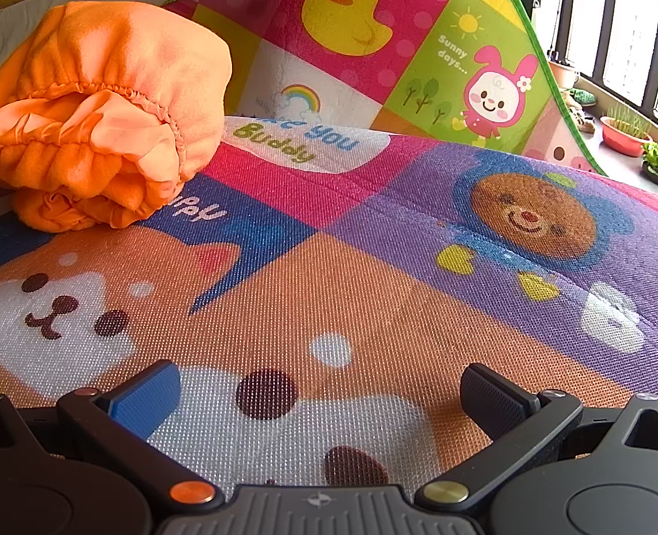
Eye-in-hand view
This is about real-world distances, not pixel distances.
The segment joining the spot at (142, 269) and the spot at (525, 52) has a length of 532 millimetres.
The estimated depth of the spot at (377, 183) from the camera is 270 millimetres.
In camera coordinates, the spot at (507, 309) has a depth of 186 millimetres.
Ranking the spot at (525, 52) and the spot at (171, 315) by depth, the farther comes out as the spot at (525, 52).
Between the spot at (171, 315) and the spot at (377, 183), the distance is 154 millimetres.
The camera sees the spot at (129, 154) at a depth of 176 millimetres.
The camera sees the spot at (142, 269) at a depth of 202 millimetres.
